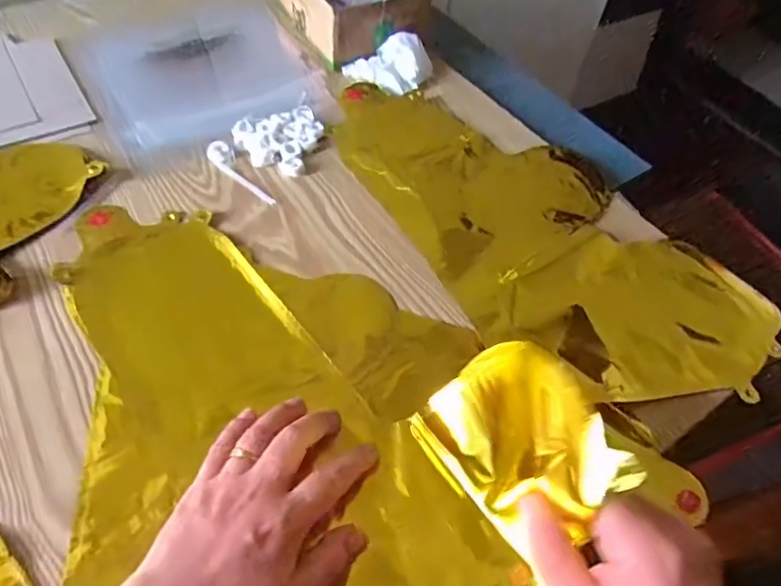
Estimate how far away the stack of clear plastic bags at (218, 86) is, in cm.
60.3
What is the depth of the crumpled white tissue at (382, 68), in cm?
61.5
